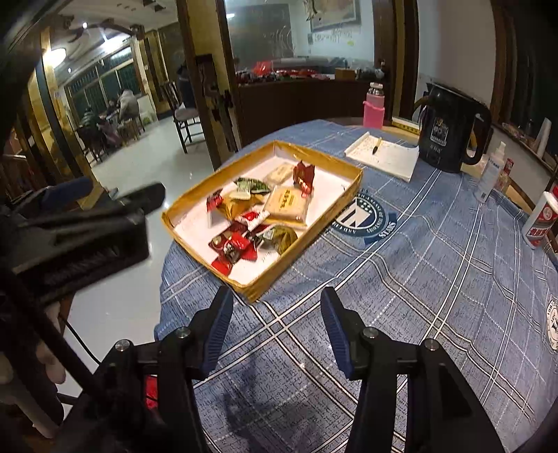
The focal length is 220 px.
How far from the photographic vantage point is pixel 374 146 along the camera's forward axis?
51.9cm

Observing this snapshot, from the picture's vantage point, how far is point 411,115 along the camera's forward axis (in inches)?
56.78

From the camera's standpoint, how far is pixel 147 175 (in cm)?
213.9

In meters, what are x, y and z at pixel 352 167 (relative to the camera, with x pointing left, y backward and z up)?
(-0.147, -0.383, 0.132)

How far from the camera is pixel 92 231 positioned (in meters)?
0.06

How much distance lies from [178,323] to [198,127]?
3.28 meters

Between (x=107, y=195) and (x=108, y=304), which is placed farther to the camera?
(x=107, y=195)

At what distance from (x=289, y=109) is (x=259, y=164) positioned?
109.9cm

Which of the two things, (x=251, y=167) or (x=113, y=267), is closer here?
(x=113, y=267)

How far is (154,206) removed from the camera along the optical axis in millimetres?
115

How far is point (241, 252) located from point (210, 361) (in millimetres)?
233

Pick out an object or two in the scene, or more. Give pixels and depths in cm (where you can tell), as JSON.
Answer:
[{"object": "spray bottle", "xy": [490, 174]}, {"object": "tan biscuit pack", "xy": [288, 204], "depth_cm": 34.8}, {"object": "pen", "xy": [376, 147], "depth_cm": 50.3}, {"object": "red-and-white bottle", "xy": [542, 220]}, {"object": "black electric kettle", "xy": [450, 131]}, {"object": "shallow gold-edged tray", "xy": [344, 195], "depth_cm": 33.1}]

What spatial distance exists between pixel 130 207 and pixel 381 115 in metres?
0.83

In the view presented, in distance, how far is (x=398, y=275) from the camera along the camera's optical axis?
0.27m

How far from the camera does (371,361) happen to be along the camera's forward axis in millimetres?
62

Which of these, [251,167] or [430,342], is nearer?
[430,342]

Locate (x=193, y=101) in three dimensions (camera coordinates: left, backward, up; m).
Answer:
(0.910, -1.873, 1.451)

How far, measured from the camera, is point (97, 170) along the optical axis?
2684mm
